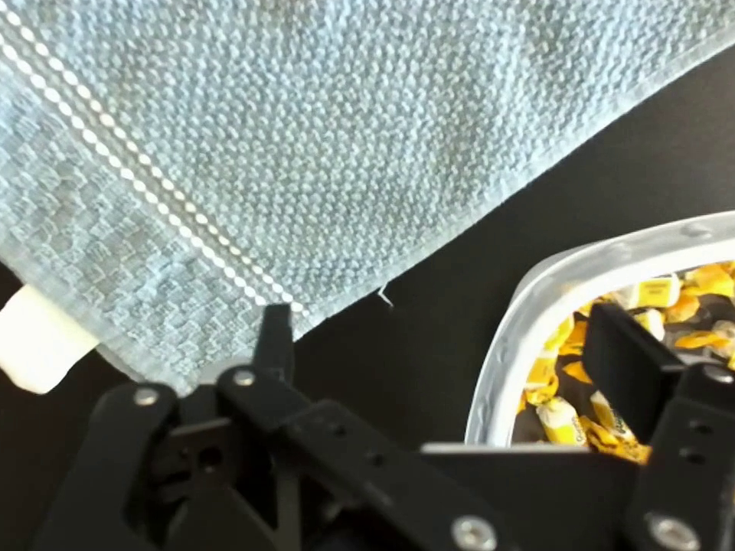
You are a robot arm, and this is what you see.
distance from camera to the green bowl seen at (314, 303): can't see any green bowl
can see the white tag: yep
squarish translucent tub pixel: (499, 383)
